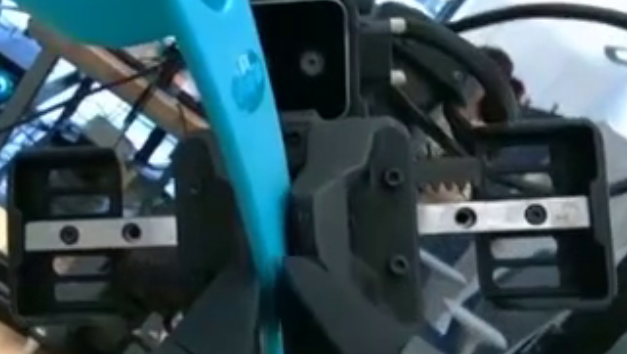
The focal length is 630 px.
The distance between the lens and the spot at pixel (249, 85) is 4.5 inches.
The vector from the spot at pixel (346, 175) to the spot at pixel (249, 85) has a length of 2.7 inches.
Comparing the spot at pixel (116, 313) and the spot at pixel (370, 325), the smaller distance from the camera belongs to the spot at pixel (370, 325).
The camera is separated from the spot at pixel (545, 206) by 9.1 inches.
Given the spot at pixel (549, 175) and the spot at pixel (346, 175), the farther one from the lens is the spot at pixel (549, 175).
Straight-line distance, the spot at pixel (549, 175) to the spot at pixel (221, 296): 7.1 inches.
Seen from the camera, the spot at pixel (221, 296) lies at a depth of 3.5 inches.
